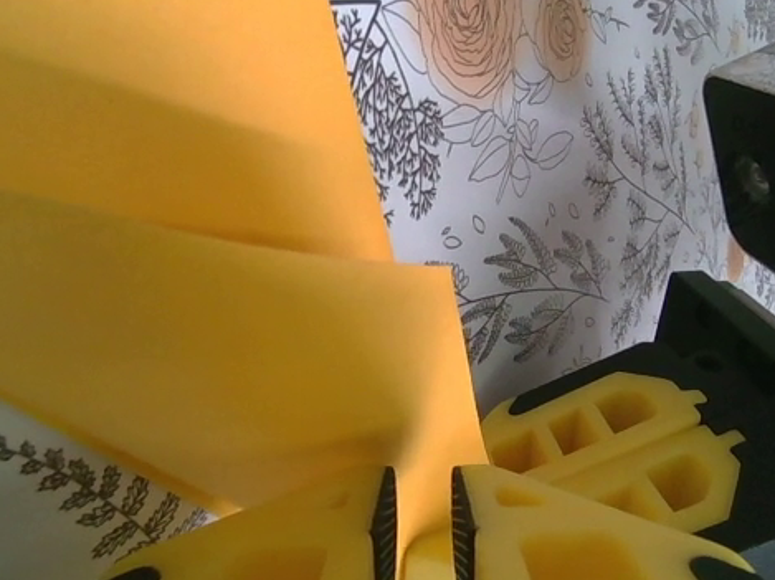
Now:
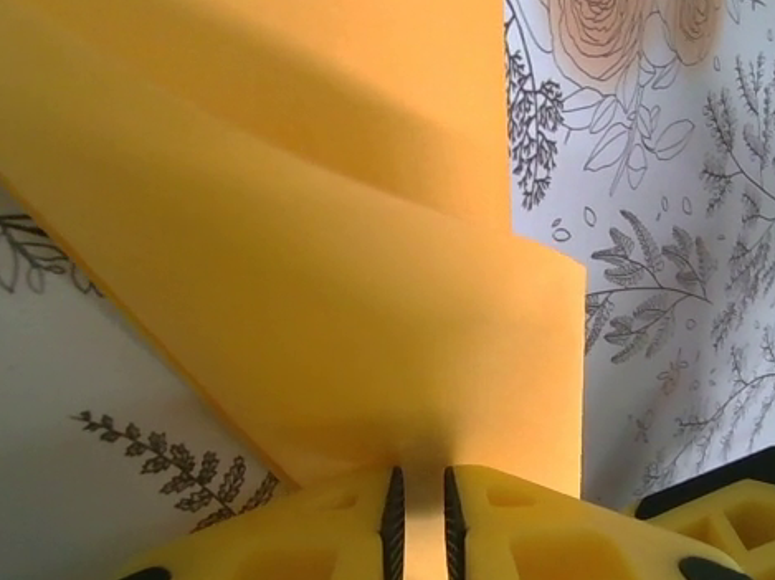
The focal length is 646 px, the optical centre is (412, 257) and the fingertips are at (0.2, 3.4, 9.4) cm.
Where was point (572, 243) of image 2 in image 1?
[463, 250]
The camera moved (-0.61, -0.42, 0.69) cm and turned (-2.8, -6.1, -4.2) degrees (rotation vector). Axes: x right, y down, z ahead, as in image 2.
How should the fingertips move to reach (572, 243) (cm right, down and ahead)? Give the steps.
Match in image 1: (463, 250)
Lens distortion: small
With the camera's turn undone = (463, 250) rotated by (2.8, 6.1, 4.2) degrees = (535, 224)
Disparity in x = 535 - 572 = -37 px
Pixels from centre = 535 - 412 = 123 px
Depth = (focal length * move right - pixels from centre * move ahead) / disparity = (646 * (-0.61) - 123 * 0.69) / (-37) = (-394.06 - 84.87) / (-37) = -478.93 / (-37) = 12.9 cm
Right of the camera = (x - centre x) * depth / focal length = (572 - 412) * 12.9 / 646 = 3.2 cm
Down from the camera = (y - centre y) * depth / focal length = (243 - 257) * 12.9 / 646 = -0.3 cm
From the fingertips = (right, down, depth) - fingertips = (3.2, -0.3, 12.9) - (0.2, 3.4, 9.4) = (3.0, -3.7, 3.5) cm
If I closed now, would that point be between the fingertips? no
